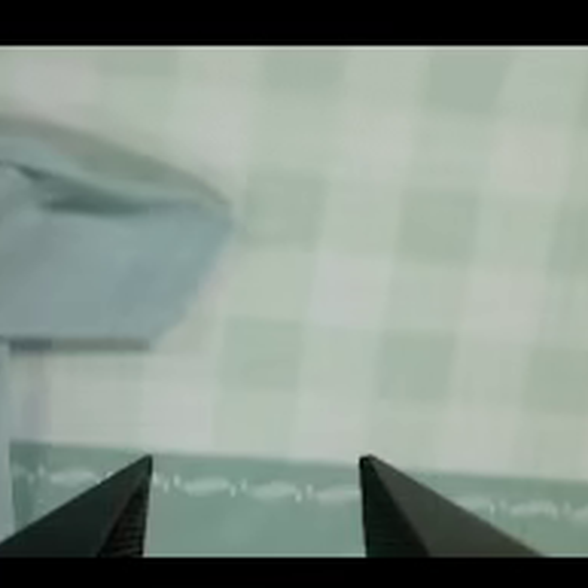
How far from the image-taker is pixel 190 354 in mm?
358

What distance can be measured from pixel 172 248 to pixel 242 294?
42 mm

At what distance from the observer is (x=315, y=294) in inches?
14.31

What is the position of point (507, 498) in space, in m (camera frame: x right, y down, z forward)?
(0.117, 0.113, 0.387)

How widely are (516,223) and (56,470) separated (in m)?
0.272

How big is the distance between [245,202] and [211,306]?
0.055m

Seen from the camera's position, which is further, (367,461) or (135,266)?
(135,266)

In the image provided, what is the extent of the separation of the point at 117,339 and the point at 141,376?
2.3 cm

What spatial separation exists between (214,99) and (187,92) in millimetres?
14

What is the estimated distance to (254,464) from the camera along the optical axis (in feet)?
1.207

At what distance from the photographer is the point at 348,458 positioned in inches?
14.73

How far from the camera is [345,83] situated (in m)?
0.358

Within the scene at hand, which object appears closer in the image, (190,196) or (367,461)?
(367,461)

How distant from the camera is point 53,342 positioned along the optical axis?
13.72 inches

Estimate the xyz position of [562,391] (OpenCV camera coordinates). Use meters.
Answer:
(0.145, 0.053, 0.386)

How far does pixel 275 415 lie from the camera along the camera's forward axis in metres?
0.367

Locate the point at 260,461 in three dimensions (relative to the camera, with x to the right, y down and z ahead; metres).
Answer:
(-0.018, 0.090, 0.368)

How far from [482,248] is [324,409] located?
0.387 feet

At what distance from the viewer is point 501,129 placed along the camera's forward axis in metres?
0.369

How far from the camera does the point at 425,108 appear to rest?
363 mm
